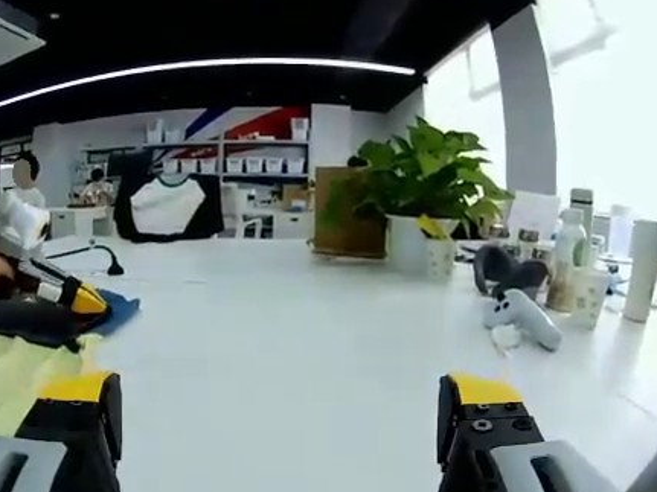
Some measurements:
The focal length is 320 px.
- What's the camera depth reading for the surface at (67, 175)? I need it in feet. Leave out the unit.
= 14.4
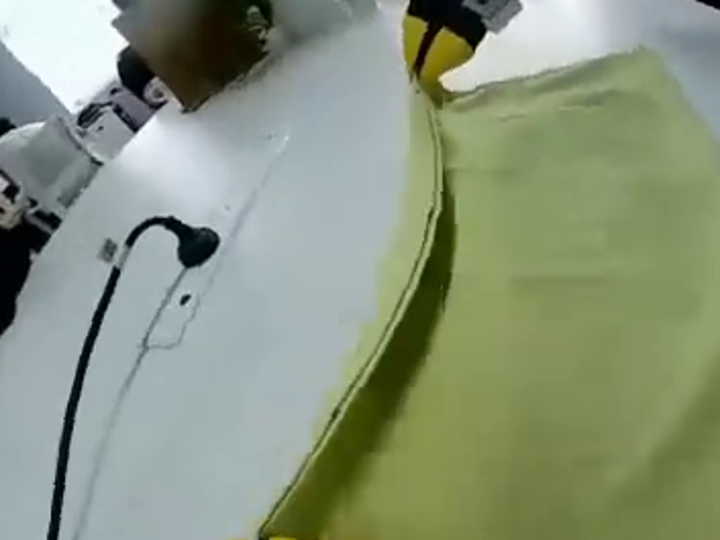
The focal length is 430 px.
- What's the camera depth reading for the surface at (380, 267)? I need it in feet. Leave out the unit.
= 0.8
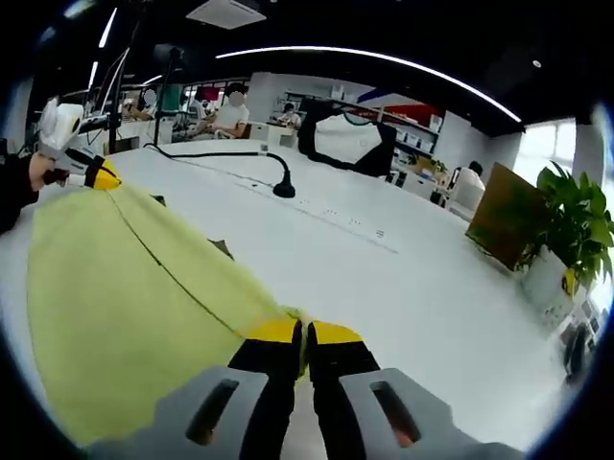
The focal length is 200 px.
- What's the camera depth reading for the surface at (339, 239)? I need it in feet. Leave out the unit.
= 0.8
